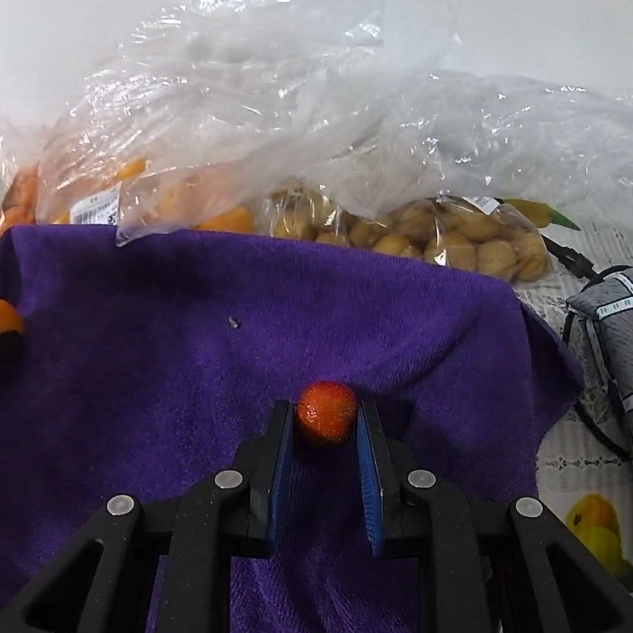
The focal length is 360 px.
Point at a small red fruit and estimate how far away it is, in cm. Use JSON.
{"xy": [325, 411], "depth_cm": 11.0}
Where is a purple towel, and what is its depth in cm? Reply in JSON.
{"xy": [137, 391], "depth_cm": 14.4}
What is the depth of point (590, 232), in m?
0.202
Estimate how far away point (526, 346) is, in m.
0.116
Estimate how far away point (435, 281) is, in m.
0.132
